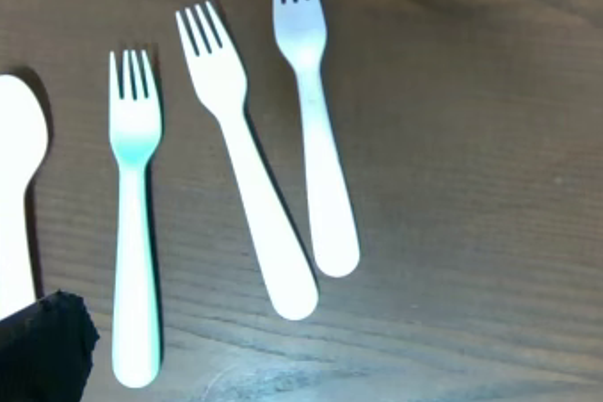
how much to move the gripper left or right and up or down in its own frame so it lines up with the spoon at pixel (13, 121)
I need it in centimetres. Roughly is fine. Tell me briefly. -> The gripper should go 17 cm left and 5 cm down.
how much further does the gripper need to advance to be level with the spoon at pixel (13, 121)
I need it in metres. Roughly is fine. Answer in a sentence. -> To be level with the spoon at pixel (13, 121), the gripper must still advance 0.18 m.
